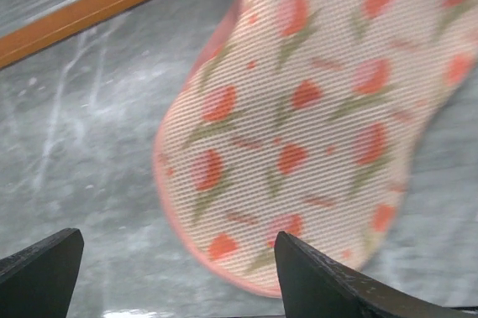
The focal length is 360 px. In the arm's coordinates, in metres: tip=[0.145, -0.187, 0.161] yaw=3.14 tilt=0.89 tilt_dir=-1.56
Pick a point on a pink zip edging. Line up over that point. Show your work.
Pink zip edging: pixel (173, 216)
Going straight down, the gripper lands at: (186, 220)
Gap right in the picture ≈ -0.010 m
Gap up in the picture ≈ 0.003 m
Picture right, in the arm's axes = (cos(yaw), sin(yaw)) = (cos(3.14), sin(3.14)) = (-1.000, 0.002)
Picture up, in the arm's axes = (-sin(yaw), cos(yaw)) = (-0.002, -1.000)
Move = gap right × picture right + gap up × picture up = -0.010 × (-1.000, 0.002) + 0.003 × (-0.002, -1.000) = (0.010, -0.003) m
Goal = tip + move = (0.145, -0.187) + (0.010, -0.003) = (0.155, -0.190) m
Distance to move = √(0.010² + (-0.003)²) = 0.010 m
Already lined up (within 0.02 m)? 0.010 < 0.02, so yes
